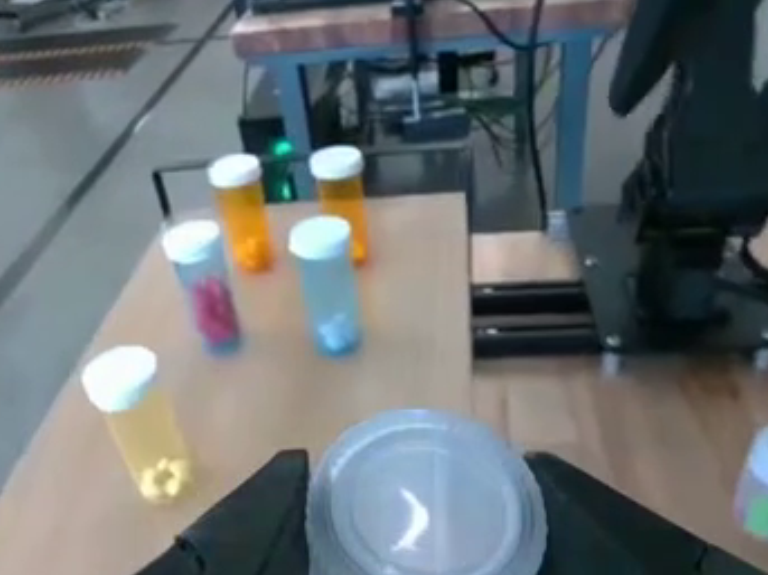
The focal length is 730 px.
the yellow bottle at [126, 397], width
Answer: Around 0.9 inches
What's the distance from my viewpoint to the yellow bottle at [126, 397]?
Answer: Around 9.8 inches
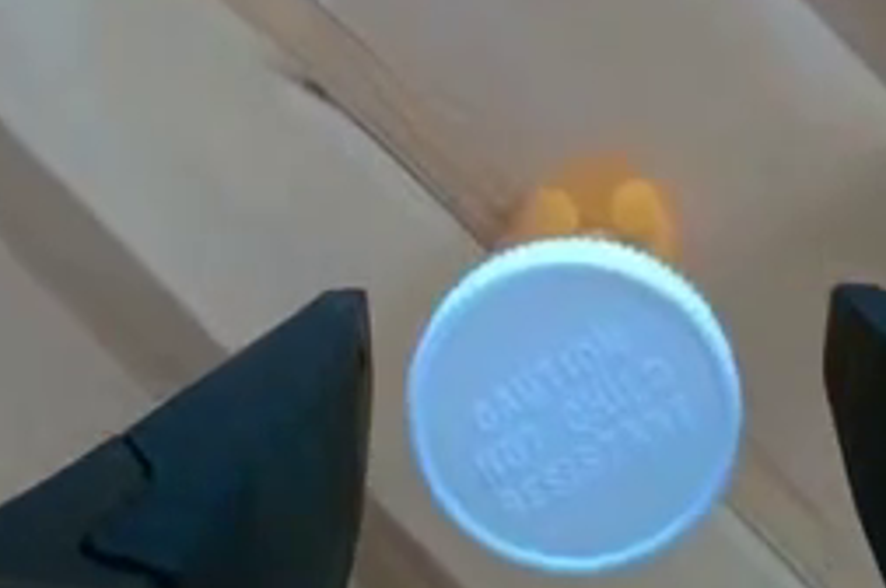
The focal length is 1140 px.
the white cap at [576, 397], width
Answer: Around 1.0 inches
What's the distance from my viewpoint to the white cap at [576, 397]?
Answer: Around 3.5 inches
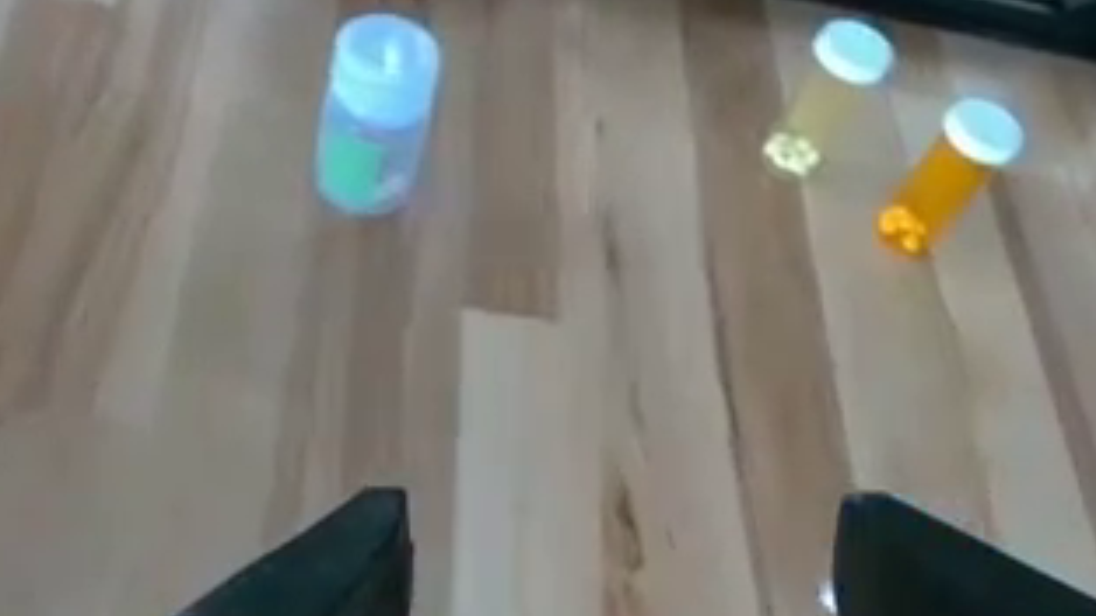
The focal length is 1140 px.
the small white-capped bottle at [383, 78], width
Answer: Around 1.3 inches
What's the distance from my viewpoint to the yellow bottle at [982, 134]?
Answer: Around 16.0 inches
